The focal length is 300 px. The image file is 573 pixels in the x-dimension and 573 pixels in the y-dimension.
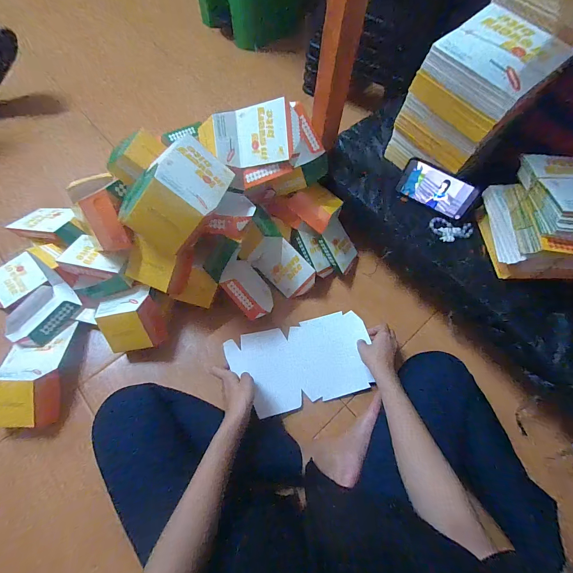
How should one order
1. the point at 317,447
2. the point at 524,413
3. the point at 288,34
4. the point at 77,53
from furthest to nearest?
the point at 288,34 > the point at 77,53 > the point at 524,413 > the point at 317,447

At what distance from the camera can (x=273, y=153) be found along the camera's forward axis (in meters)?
0.583

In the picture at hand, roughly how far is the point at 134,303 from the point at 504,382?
2.557 ft

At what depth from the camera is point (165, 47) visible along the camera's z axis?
1076mm

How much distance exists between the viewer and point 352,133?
76.1 cm

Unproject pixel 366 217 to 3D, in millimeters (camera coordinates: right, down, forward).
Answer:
(196, -167, 736)

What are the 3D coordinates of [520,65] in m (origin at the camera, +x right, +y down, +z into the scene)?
(0.389, -0.365, 0.502)

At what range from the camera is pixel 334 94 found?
58.9 cm

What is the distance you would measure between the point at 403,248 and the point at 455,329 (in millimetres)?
219

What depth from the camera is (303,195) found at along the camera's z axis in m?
0.647

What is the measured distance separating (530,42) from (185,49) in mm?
1061

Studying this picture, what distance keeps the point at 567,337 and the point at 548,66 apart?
463 millimetres

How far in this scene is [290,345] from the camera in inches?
26.55

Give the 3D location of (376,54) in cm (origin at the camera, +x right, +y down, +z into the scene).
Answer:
(28.5, -72.6, 95.2)

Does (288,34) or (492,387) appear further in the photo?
(288,34)

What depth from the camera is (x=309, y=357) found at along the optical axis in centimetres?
66.8

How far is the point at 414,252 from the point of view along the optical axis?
2.318 ft

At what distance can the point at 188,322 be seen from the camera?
2.170ft

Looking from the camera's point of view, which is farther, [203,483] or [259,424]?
[259,424]

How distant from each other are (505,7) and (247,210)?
583 millimetres

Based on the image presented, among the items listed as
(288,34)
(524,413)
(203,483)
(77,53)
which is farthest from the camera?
(288,34)

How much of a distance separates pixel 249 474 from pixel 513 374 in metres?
0.555
